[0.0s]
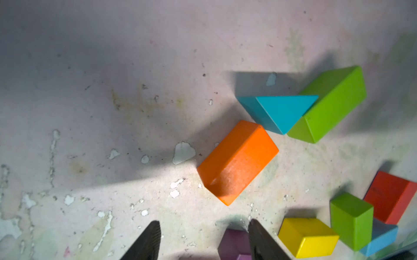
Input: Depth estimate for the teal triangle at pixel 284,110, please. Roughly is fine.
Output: 0.11 m
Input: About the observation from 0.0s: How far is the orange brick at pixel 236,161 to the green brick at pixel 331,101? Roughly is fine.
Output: 0.09 m
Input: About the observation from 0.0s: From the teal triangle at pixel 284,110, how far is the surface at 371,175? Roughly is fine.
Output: 0.21 m
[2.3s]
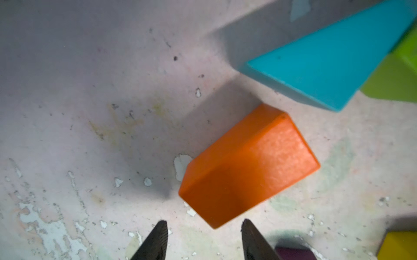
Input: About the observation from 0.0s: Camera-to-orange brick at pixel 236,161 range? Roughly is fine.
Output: 0.11 m
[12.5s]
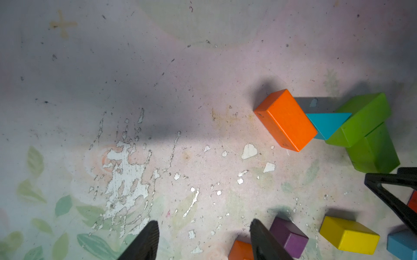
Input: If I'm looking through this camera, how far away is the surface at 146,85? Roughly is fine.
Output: 0.16 m
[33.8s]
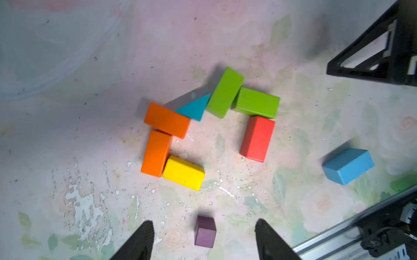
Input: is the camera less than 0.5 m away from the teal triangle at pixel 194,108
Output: yep
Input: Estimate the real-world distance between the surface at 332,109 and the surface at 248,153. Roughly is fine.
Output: 0.17 m
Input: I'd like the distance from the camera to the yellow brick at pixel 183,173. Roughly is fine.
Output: 0.21 m
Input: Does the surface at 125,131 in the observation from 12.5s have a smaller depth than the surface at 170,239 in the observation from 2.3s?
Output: nope
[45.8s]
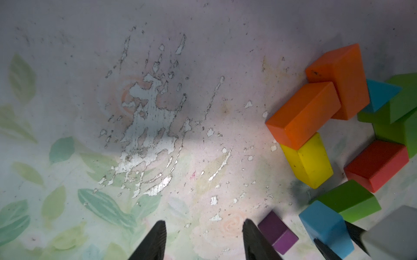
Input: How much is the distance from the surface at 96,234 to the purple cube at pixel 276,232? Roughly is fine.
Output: 0.20 m
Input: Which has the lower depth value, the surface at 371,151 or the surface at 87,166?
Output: the surface at 87,166
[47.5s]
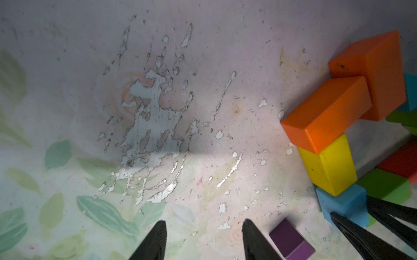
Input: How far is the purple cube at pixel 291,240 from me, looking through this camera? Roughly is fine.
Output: 0.16 m
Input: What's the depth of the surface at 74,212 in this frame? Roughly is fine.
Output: 0.13 m
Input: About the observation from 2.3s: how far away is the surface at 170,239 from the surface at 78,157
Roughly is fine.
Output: 0.09 m
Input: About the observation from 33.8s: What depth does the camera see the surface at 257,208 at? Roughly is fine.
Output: 0.25 m
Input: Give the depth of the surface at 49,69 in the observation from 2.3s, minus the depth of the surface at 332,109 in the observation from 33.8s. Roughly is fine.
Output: -0.16 m
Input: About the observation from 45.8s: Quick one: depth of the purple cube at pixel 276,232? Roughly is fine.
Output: 0.17 m
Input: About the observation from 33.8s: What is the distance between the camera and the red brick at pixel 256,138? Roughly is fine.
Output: 0.21 m
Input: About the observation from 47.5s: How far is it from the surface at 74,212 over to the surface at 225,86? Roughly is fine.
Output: 0.16 m
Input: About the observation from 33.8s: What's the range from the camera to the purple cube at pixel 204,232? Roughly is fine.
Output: 0.22 m
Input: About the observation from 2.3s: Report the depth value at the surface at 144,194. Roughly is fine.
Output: 0.11 m
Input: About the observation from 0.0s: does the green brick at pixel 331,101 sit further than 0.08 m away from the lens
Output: yep
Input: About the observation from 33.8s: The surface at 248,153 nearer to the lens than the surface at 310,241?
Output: yep
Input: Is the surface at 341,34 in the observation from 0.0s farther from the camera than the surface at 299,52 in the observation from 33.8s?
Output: nope
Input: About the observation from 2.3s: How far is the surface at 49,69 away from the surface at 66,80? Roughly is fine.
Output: 0.01 m
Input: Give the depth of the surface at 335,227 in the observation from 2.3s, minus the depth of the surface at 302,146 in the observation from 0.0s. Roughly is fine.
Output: -0.05 m
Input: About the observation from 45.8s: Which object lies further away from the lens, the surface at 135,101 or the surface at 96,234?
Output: the surface at 96,234
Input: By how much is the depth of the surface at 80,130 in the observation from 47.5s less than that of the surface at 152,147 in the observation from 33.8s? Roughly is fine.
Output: 0.09 m
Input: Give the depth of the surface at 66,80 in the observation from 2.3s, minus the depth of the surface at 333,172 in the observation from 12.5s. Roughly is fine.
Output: -0.12 m
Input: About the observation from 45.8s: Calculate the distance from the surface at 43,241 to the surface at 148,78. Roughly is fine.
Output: 0.17 m
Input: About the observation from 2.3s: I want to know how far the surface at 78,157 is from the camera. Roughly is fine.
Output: 0.10 m
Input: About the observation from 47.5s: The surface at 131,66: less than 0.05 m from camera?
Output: nope
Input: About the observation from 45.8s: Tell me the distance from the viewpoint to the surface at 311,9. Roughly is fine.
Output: 0.14 m
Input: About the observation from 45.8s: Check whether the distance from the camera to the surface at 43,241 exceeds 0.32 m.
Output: nope
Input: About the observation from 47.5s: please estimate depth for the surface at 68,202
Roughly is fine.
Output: 0.12 m
